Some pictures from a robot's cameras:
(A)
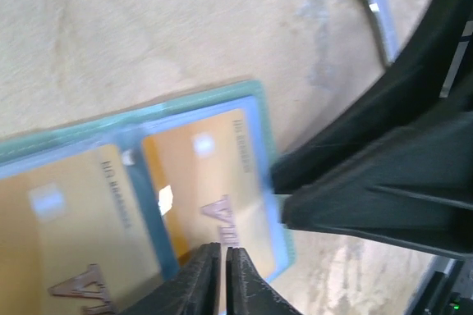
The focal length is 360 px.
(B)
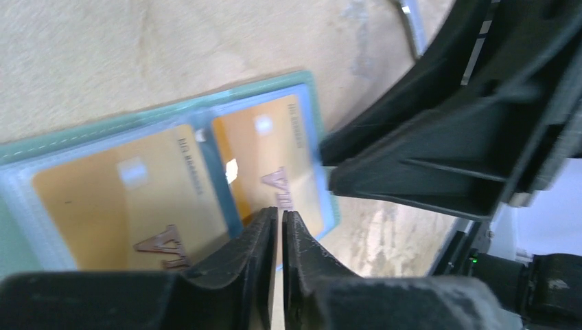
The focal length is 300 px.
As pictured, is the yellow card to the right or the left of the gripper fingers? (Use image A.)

Left

